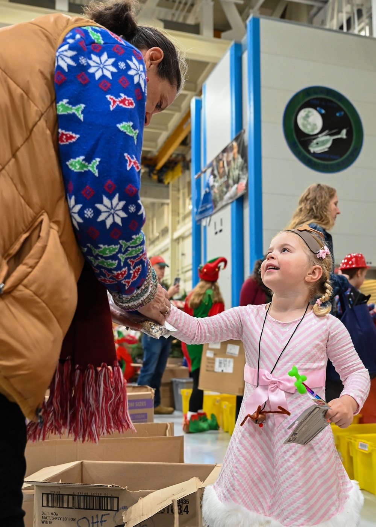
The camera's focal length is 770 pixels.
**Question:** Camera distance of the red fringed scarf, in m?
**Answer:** About 2.24 meters.

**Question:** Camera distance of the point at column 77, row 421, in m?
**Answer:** About 2.23 meters.

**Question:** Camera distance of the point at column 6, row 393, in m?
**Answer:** About 1.98 meters.

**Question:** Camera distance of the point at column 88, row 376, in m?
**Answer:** About 2.24 meters.

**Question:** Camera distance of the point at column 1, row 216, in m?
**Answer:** About 2.00 meters.

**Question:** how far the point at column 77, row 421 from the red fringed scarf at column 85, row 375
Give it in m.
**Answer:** About 0.13 meters.

